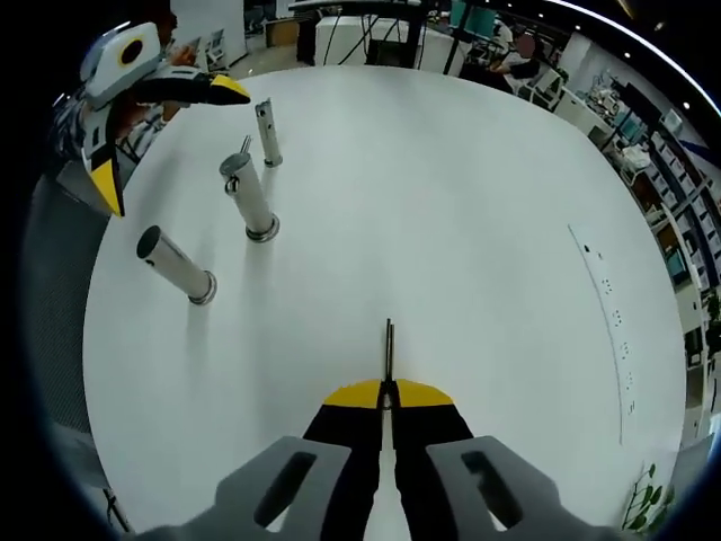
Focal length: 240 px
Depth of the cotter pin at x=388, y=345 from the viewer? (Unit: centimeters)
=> Roughly 13.8 centimeters from the viewpoint.
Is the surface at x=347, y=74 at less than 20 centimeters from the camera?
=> no
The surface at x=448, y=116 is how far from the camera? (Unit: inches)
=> Approximately 10.8 inches.
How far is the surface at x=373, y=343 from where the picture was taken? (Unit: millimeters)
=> The depth is 138 millimeters.
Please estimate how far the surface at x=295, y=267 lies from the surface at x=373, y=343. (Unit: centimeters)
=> Straight line: 7.0 centimeters.
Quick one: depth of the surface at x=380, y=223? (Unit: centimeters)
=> Around 17.5 centimeters.
